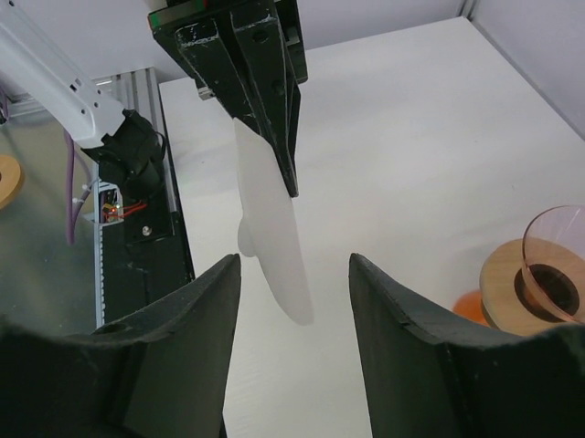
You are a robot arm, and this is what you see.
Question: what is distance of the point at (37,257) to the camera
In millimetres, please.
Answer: roughly 534 millimetres

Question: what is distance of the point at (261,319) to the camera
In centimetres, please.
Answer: roughly 48.3 centimetres

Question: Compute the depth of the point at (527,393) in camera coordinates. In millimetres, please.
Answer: roughly 39 millimetres

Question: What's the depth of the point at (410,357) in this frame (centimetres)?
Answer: roughly 6.8 centimetres

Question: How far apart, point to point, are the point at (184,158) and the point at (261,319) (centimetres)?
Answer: roughly 32.0 centimetres

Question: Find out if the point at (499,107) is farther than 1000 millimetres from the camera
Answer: no

